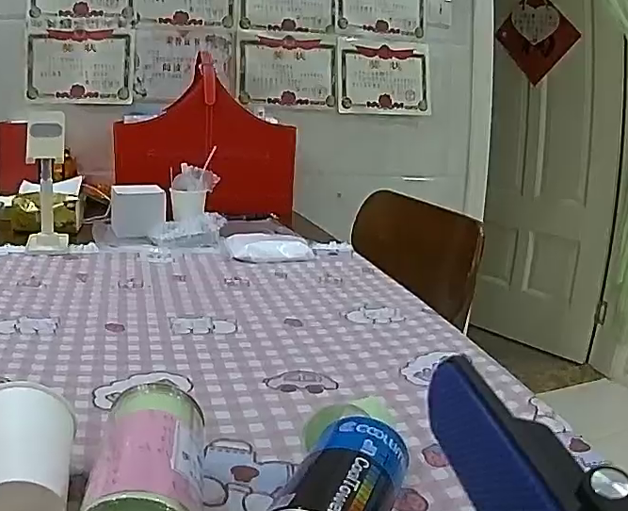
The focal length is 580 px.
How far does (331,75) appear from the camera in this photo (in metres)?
1.494

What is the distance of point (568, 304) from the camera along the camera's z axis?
7.574ft

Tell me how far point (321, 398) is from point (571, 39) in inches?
84.49

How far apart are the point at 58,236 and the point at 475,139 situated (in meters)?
1.215

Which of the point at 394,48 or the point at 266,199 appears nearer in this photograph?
the point at 266,199

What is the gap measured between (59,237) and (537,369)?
1964 millimetres

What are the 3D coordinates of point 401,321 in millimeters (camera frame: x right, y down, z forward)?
(111, 83, 723)

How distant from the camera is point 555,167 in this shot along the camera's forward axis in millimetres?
2276

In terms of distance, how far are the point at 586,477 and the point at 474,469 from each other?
25 mm

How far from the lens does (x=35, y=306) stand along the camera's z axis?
653 millimetres

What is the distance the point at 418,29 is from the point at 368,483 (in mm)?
1462

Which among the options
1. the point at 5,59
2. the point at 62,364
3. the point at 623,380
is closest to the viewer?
the point at 62,364

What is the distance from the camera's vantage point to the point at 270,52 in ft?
4.690

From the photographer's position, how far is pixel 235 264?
0.915 meters

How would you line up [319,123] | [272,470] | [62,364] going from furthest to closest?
[319,123], [62,364], [272,470]

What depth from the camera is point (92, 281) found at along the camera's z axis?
76.6 centimetres

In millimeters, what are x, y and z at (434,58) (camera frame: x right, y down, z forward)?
(358, -542, 1570)

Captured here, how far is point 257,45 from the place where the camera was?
1.416 metres

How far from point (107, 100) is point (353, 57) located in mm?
657

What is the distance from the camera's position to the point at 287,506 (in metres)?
0.280

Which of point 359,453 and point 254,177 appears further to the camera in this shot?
point 254,177

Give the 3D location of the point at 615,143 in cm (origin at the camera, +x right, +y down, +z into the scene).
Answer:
(121.3, -39.6, 205.8)

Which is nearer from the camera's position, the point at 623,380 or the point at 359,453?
the point at 359,453
